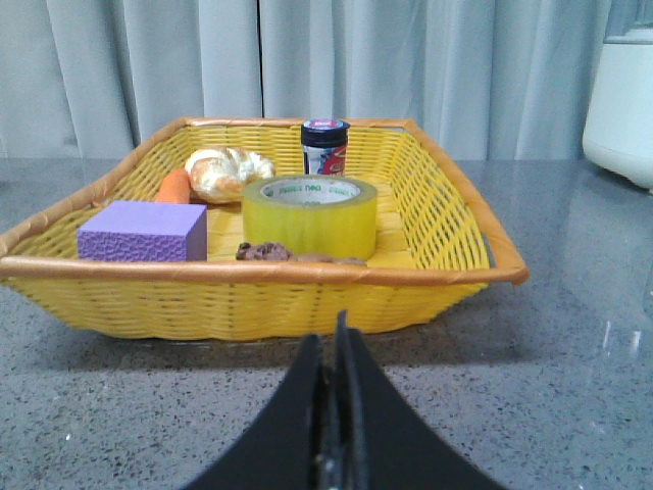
Which half of the photo should I crop off to remove the purple sponge located at x=133, y=230, left or right?

left

Which way does the carrot located at x=176, y=184 slide in the picture if it's pulled toward the tape located at x=311, y=213, left or right?

right

Is the tape located at x=311, y=213's pixel column index in the image higher than the carrot located at x=176, y=184's?

yes

If the camera had to dodge the purple sponge located at x=133, y=230, which way should it dodge, left or right?

right

